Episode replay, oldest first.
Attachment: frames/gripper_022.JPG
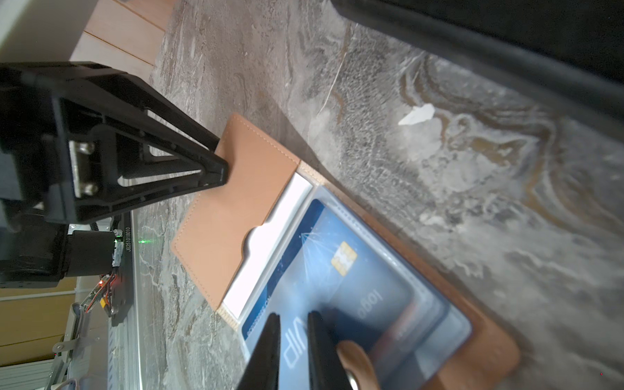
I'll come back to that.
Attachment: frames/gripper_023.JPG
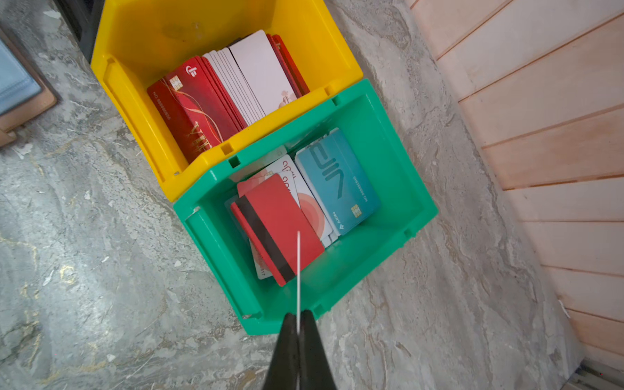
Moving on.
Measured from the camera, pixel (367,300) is 261 mm away.
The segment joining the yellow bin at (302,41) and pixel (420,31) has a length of 223 mm.
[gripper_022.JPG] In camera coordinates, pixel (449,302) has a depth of 75 mm.
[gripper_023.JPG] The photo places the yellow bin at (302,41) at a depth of 218 mm.
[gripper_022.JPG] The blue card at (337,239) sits 100 mm from the camera.
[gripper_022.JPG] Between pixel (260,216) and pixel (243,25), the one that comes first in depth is pixel (260,216).
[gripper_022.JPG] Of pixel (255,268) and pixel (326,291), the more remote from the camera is pixel (255,268).
